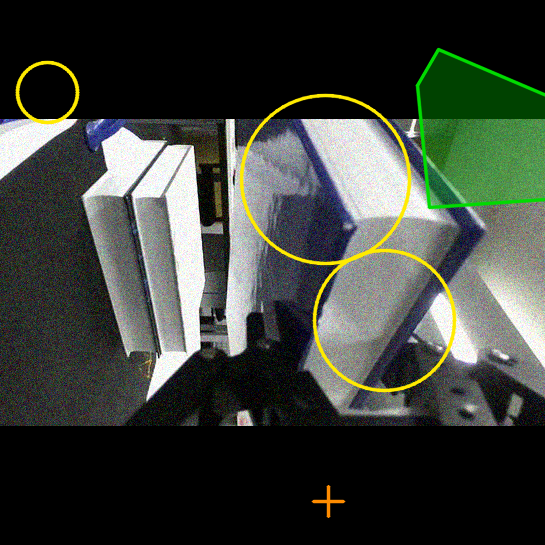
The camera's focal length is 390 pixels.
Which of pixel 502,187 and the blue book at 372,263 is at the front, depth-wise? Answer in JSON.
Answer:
{"result": "blue book at 372,263"}
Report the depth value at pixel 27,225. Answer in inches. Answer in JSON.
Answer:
{"result_in": 11.7}
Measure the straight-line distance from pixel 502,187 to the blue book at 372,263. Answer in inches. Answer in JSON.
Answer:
{"result_in": 118.7}
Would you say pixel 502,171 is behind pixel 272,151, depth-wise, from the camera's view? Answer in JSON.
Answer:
{"result": true}
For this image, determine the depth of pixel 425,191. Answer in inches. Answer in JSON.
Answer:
{"result_in": 4.1}
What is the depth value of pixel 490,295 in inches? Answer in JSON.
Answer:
{"result_in": 103.5}
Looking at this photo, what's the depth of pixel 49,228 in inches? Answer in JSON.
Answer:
{"result_in": 12.9}
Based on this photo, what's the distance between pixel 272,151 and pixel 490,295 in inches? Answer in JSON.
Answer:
{"result_in": 112.3}
